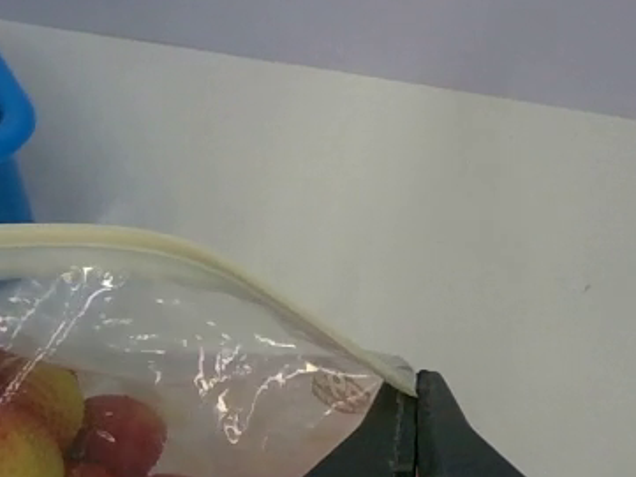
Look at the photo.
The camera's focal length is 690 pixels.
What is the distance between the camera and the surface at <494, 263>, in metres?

0.496

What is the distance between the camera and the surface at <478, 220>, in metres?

0.527

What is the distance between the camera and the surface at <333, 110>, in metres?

0.624

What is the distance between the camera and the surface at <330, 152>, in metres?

0.585

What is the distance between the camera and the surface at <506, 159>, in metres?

0.577

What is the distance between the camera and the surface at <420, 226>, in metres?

0.524

